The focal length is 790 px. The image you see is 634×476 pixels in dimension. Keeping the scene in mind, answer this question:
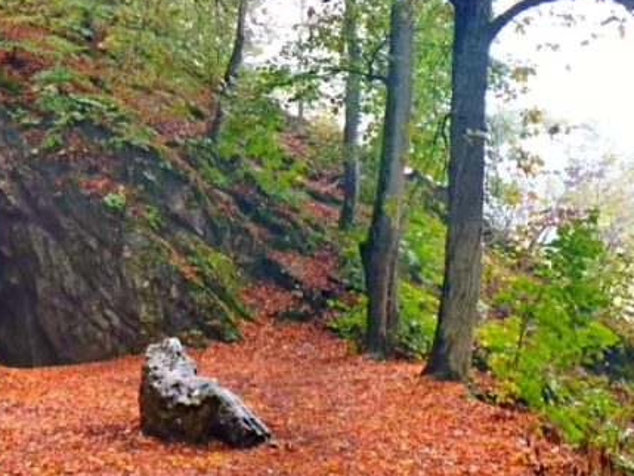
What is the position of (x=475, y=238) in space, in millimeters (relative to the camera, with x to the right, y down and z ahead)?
(1851, 13, 10223)

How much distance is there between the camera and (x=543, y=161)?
1029 centimetres

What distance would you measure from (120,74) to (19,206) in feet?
15.1

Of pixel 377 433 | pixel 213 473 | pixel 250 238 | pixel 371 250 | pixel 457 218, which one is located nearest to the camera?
pixel 213 473

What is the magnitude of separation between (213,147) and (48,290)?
6.27 meters

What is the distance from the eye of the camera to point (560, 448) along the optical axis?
24.5ft

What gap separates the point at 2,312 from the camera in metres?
13.6

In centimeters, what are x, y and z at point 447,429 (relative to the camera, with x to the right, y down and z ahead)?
(123, 188, 815)

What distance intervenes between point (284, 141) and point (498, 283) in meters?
7.57

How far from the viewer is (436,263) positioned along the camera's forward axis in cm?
1671

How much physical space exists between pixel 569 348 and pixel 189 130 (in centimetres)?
1196

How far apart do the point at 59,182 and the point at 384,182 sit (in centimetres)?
600

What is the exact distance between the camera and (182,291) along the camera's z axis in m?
14.9

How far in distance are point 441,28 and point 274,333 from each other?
641cm

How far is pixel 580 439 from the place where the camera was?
23.3 ft

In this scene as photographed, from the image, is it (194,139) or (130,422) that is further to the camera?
(194,139)

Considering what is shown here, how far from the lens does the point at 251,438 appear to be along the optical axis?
24.4 feet

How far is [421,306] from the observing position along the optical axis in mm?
14714

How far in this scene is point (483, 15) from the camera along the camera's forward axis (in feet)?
33.1

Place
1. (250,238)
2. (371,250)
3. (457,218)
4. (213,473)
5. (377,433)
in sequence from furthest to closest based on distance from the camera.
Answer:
(250,238), (371,250), (457,218), (377,433), (213,473)

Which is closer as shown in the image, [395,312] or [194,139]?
[395,312]

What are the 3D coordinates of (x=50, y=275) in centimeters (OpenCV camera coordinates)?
(-483, 68, 1381)
